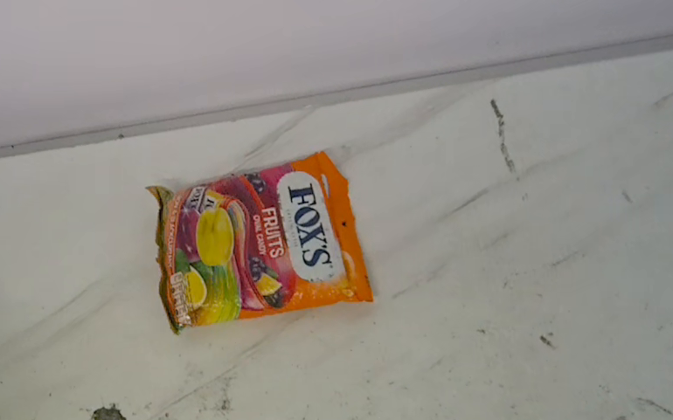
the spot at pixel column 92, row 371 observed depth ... 43.8 centimetres
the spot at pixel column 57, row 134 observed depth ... 59.6 centimetres
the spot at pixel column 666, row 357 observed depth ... 43.5 centimetres
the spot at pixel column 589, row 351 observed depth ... 43.8 centimetres
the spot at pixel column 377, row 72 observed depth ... 58.6 centimetres
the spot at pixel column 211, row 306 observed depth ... 43.8 centimetres
